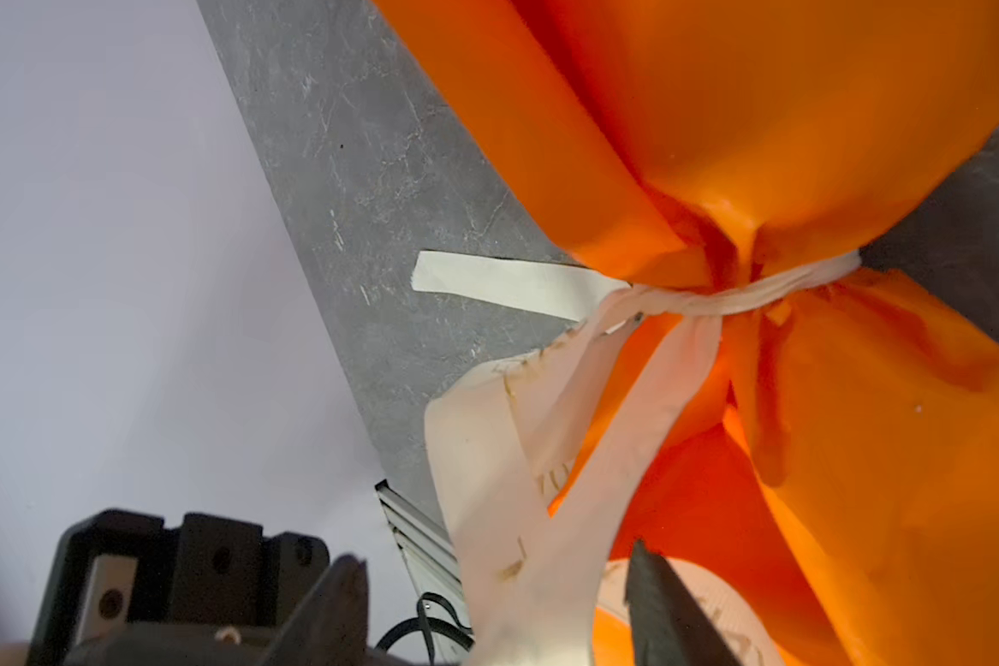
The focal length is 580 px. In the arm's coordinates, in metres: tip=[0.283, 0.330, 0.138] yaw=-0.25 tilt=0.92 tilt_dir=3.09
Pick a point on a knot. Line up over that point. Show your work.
Knot: pixel (692, 302)
Going straight down, the gripper lands at: (717, 392)
Gap right in the image ≈ -0.013 m
Gap up in the image ≈ 0.013 m
Image right, in the arm's axes = (cos(yaw), sin(yaw)) = (cos(-0.25), sin(-0.25)) = (0.969, -0.247)
Image up, in the arm's axes = (-sin(yaw), cos(yaw)) = (0.247, 0.969)
Move = gap right × image right + gap up × image up = -0.013 × (0.969, -0.247) + 0.013 × (0.247, 0.969) = (-0.009, 0.016) m
Target = tip + move = (0.283, 0.330) + (-0.009, 0.016) = (0.274, 0.346) m
Distance to move = √((-0.009)² + 0.016²) = 0.018 m
Already lined up (within 0.02 m)? 0.018 < 0.02, so yes
